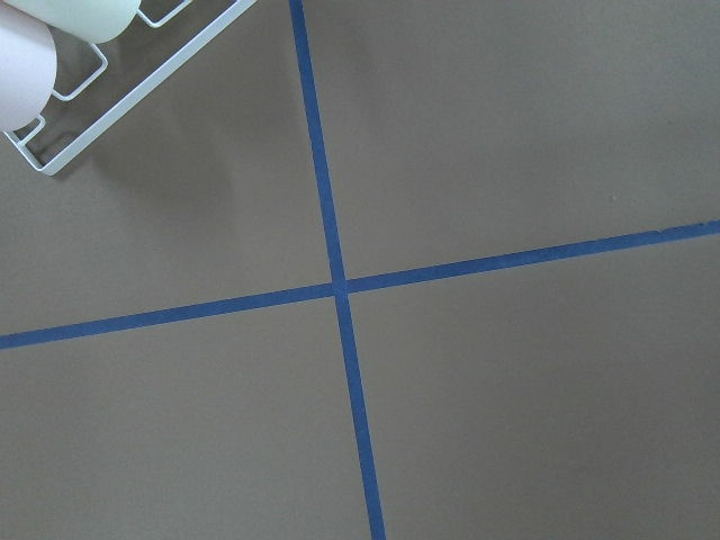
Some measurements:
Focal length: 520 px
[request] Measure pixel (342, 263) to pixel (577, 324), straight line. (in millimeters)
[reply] That's roughly 172 mm.
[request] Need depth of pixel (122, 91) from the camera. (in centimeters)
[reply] The camera is 39.1 cm from pixel (122, 91).
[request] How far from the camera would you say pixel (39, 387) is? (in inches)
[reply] Estimated at 15.0 in.
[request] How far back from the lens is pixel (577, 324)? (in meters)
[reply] The camera is 0.370 m from pixel (577, 324).
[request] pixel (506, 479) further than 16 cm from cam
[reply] Yes.
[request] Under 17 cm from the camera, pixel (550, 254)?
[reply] No.
